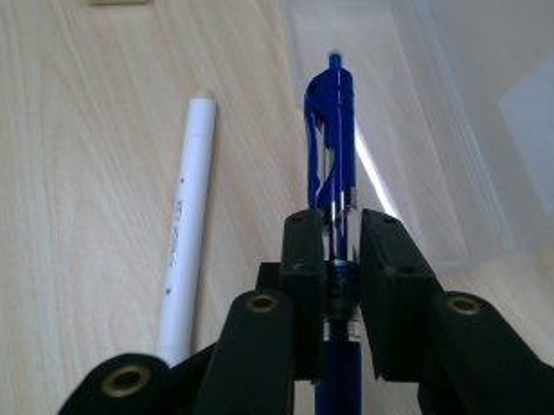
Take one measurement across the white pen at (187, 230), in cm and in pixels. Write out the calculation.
Physical size: about 1.2 cm
Endpoints: (171, 228), (201, 232)
Apparent size = sqrt((201 - 171)^2 + (232 - 228)^2) = 30 px
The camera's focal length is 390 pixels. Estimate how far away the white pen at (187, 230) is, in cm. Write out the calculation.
Distance from the camera = focal length * physical size / apparent size = 390 * 1.2 / 30 = 15.6 cm
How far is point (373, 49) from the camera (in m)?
0.223
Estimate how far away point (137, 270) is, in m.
0.161
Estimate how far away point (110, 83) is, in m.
0.196
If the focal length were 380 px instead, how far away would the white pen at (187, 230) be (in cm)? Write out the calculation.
Distance from the camera = focal length * physical size / apparent size = 380 * 1.2 / 30 = 15.2 cm
